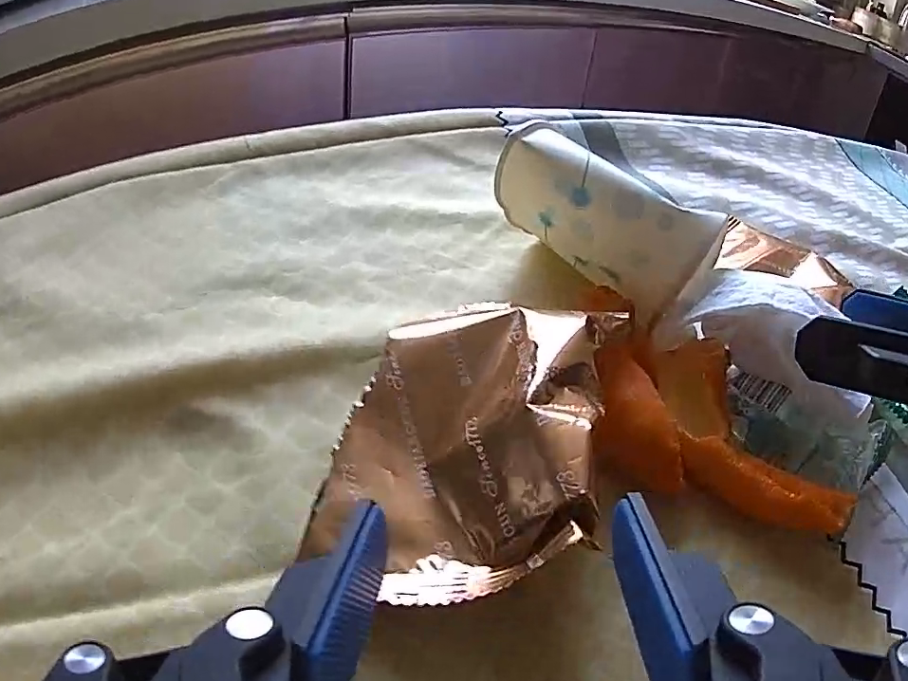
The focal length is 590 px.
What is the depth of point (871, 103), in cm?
120.3
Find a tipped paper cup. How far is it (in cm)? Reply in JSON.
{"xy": [607, 219], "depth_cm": 18.9}
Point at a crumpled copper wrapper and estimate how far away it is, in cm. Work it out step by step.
Position in the image: (474, 451)
Endpoints: (446, 603), (454, 312)
Size in pixels = √((454 - 446)² + (603 - 312)²) = 291 px
True size ≈ 7.2 cm
Depth = focal length · true size / size in pixels = 590 · 7.2 / 291 = 14.6 cm
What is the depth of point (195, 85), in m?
0.43
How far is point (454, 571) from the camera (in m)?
0.13
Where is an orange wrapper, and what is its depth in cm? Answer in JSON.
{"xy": [731, 461], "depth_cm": 16.3}
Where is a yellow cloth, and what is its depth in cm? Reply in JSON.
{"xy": [66, 366], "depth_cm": 16.5}
